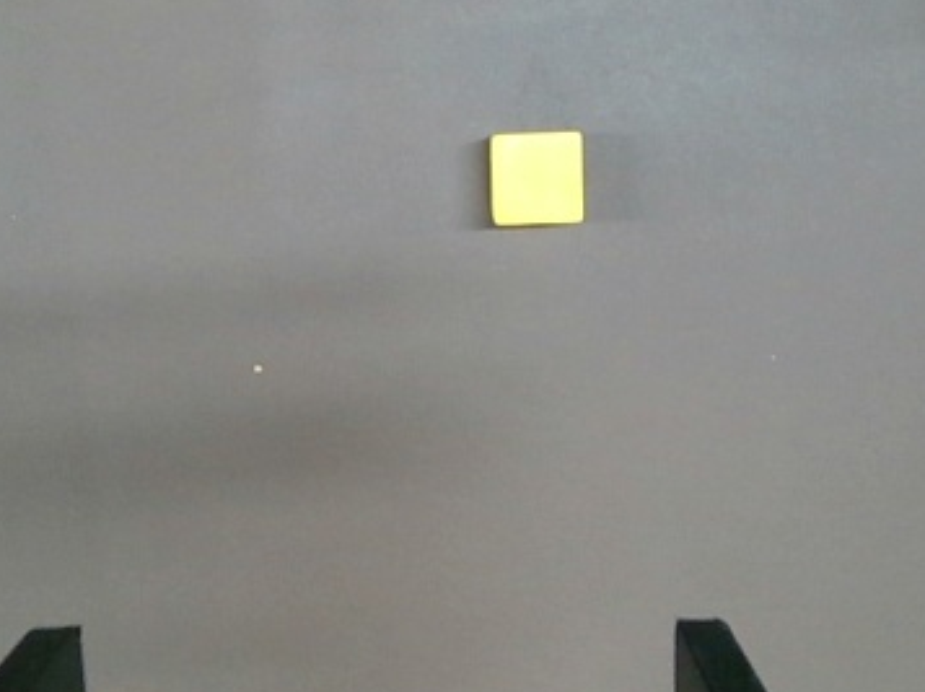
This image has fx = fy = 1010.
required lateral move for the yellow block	right
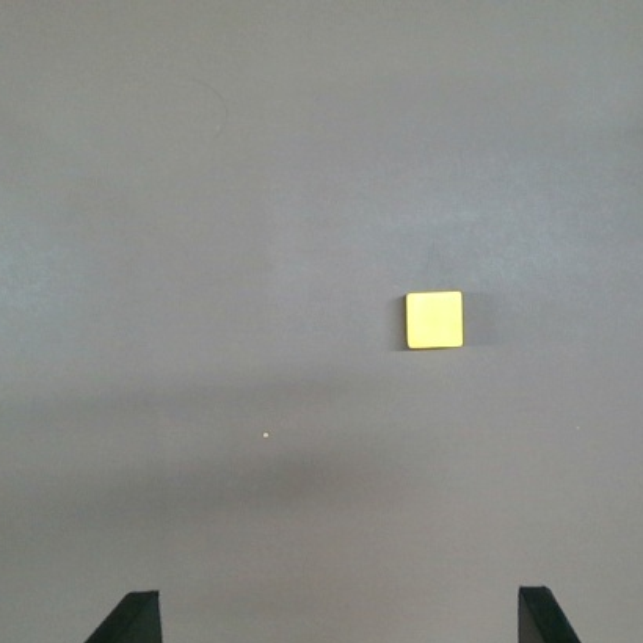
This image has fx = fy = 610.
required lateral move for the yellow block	right
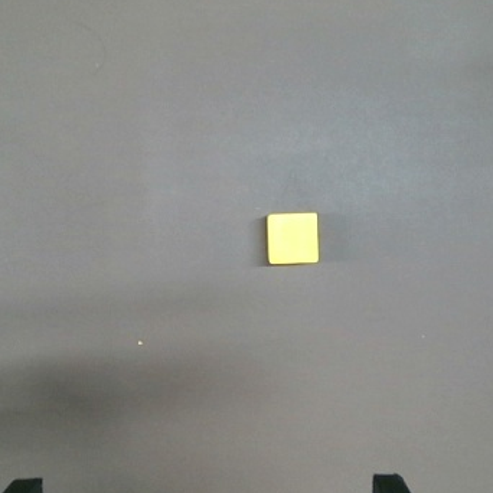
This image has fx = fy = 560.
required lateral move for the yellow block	right
